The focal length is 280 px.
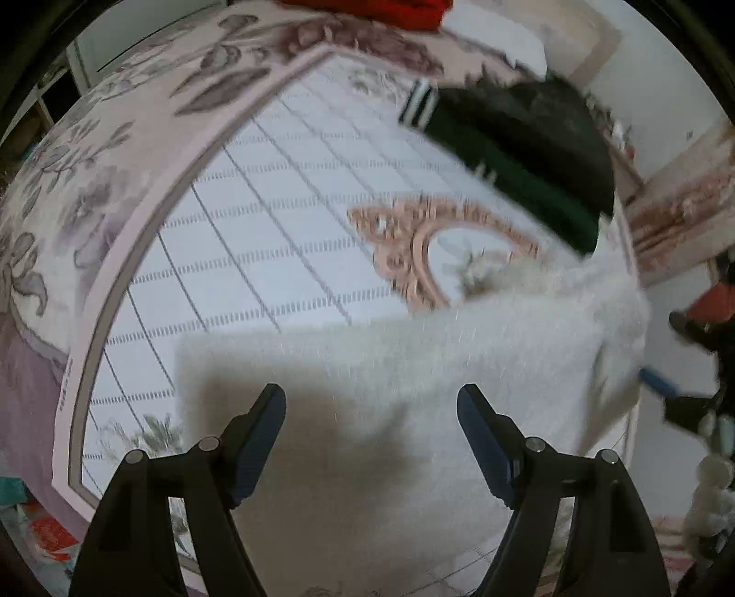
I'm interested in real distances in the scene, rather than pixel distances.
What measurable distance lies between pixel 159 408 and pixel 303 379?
0.138 m

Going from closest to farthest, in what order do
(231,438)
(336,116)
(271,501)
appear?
1. (231,438)
2. (271,501)
3. (336,116)

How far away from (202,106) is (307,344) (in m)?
0.387

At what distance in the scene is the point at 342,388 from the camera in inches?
8.73

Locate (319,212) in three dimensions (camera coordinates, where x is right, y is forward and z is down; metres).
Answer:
(-0.050, 0.271, -0.101)

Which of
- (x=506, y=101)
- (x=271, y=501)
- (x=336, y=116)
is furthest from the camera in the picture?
(x=336, y=116)

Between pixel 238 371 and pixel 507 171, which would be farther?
pixel 507 171

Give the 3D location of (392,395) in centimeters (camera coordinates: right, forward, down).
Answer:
(2.0, 22.8, 7.2)

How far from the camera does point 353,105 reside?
1.104ft

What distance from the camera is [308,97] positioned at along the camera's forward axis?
0.322 metres

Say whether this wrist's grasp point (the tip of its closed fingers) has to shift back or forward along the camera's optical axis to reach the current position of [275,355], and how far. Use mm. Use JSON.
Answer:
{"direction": "forward", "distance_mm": 87}

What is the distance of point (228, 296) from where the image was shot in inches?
8.87

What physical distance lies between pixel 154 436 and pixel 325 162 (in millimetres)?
336

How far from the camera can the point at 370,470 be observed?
209mm

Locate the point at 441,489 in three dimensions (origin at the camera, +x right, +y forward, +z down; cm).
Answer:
(6.8, 21.6, 16.7)

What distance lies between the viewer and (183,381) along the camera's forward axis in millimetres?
194

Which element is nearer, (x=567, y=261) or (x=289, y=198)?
(x=289, y=198)

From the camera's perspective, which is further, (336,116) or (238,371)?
(336,116)

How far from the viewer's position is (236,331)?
0.219 meters

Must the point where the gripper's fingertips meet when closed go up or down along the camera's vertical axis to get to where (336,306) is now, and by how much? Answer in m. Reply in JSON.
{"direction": "up", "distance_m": 0.039}

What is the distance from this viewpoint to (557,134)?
272 mm

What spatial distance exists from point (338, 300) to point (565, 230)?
1.259 ft

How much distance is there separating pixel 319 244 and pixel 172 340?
0.165 m

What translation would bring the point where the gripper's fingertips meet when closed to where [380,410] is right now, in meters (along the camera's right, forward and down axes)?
(0.010, 0.093, 0.049)

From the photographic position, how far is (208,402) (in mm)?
195

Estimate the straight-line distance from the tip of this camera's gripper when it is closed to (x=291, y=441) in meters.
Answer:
0.115

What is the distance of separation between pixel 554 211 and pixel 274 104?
446 millimetres
